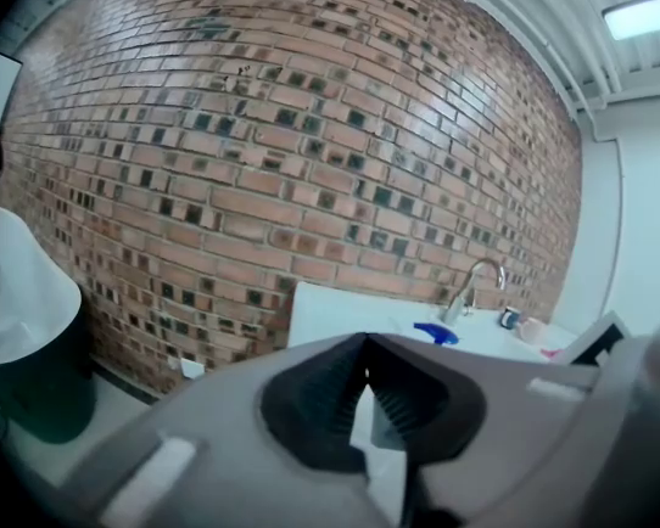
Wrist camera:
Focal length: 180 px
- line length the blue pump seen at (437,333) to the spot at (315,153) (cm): 44.9
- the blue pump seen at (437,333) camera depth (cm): 15.8
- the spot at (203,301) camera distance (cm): 48.7
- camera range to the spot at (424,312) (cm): 53.9
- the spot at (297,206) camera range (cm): 44.3
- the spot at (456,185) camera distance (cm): 46.2
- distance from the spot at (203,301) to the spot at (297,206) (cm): 38.0
